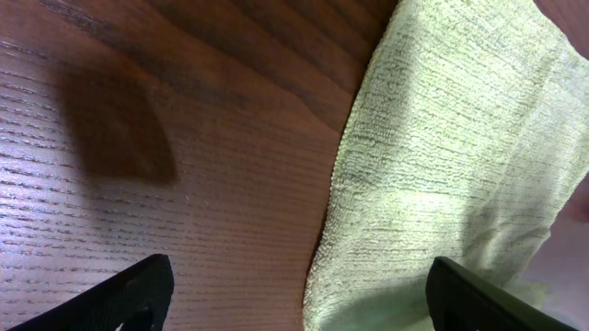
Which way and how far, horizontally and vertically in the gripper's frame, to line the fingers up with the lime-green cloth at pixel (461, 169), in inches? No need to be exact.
Right by 5 inches / down by 1 inch.

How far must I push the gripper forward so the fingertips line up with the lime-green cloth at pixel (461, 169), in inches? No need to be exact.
5 inches.

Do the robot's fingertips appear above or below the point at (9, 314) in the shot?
In the shot, the robot's fingertips are above the point at (9, 314).

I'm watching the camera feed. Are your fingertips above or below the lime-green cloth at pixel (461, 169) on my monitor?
In the picture, the fingertips are below the lime-green cloth at pixel (461, 169).

